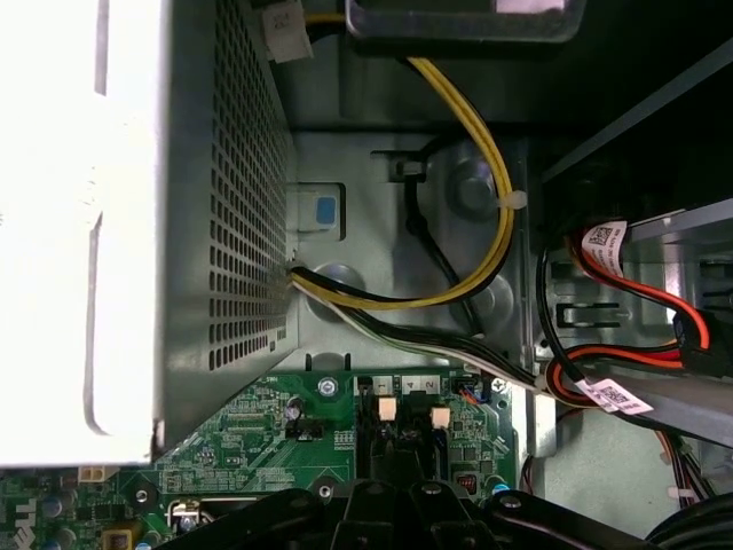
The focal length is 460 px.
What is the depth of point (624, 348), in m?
0.148
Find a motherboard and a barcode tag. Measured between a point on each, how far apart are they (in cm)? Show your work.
Motherboard: at (291, 430), depth ≈ 18.8 cm
Barcode tag: at (601, 241), depth ≈ 14.2 cm
Gap in the image plane ≈ 12.9 cm
Depth gap = 18.8 − 14.2 = 4.6 cm
Distance = √(gap in the image plane² + depth gap²) = √(12.9² + 4.6²) = 13.7 cm
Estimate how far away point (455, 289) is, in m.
0.155
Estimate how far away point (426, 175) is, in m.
0.211
